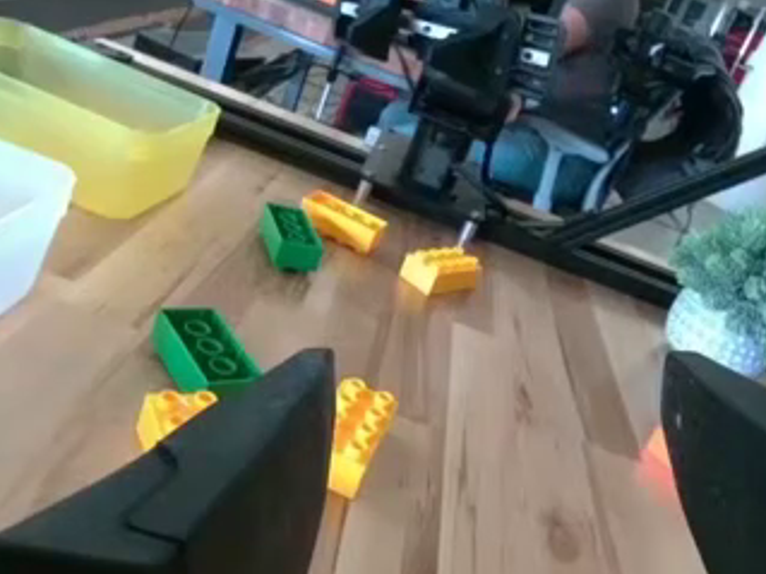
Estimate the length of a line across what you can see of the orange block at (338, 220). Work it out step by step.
Actual span ≈ 6.6 cm
Edges: (304, 205), (378, 238)
Apparent span = √((378 - 304)² + (238 - 205)²) = 81 px
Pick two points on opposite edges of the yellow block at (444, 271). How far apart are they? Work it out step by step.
Actual span ≈ 6.3 cm
Edges: (402, 271), (479, 271)
Apparent span = 479 - 402 = 77 px
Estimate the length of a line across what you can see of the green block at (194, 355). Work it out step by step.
Actual span ≈ 3.7 cm
Edges: (168, 374), (229, 331)
Apparent span = √((229 - 168)² + (374 - 331)²) = 75 px
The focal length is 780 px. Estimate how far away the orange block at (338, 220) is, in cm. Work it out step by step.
Depth = focal length × actual span / apparent span = 780 × 6.6 / 81 = 63.6 cm
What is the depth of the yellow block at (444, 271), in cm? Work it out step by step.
Depth = focal length × actual span / apparent span = 780 × 6.3 / 77 = 63.8 cm
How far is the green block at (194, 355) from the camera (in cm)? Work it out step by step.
Depth = focal length × actual span / apparent span = 780 × 3.7 / 75 = 38.5 cm
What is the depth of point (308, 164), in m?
0.757
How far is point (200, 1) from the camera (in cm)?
151.9
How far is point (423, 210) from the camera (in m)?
0.762
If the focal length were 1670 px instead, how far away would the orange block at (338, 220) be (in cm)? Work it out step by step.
Depth = focal length × actual span / apparent span = 1670 × 6.6 / 81 = 136.1 cm
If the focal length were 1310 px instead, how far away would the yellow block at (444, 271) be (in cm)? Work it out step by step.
Depth = focal length × actual span / apparent span = 1310 × 6.3 / 77 = 107.2 cm
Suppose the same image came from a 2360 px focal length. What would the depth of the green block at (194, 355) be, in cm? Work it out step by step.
Depth = focal length × actual span / apparent span = 2360 × 3.7 / 75 = 116.4 cm
